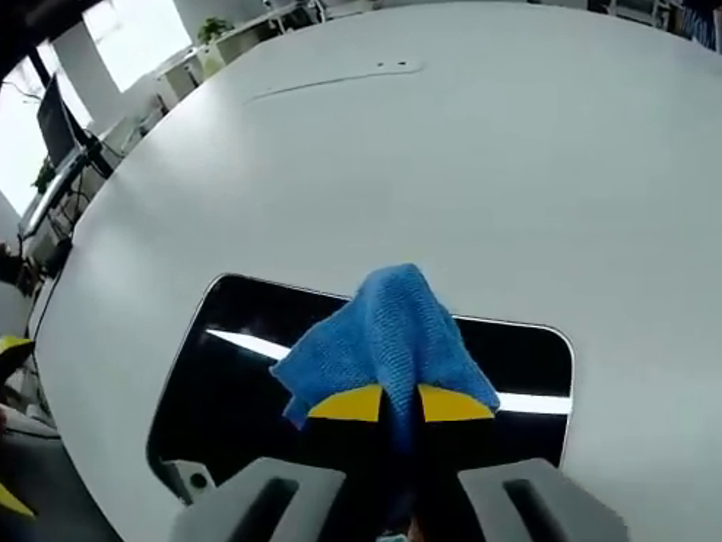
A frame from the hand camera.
* **bunched blue cloth position in the image:** (382,342)
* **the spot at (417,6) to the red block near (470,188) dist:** Can't see any red block.
